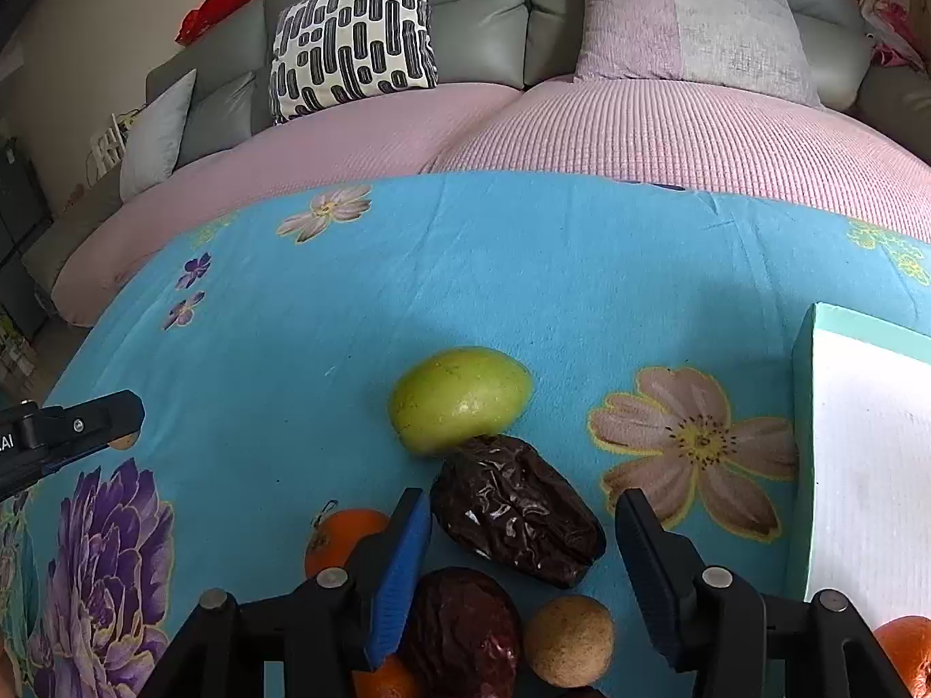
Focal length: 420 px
The gripper's maximum opening is 2 centimeters. Is the wrinkled dark date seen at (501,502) too wide to go between the fingers? Format: JSON Answer: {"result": true}
To get to the green fruit seen at (460,394), what vertical direction in the photo does the wrinkled dark date need to move in? Format: JSON Answer: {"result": "up"}
